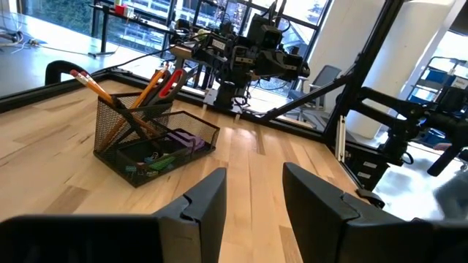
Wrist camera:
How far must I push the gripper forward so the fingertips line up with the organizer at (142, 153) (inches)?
That'd be 10.2 inches.

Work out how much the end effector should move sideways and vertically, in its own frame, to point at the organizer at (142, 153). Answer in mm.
The gripper should go 166 millimetres to the left and 108 millimetres down.

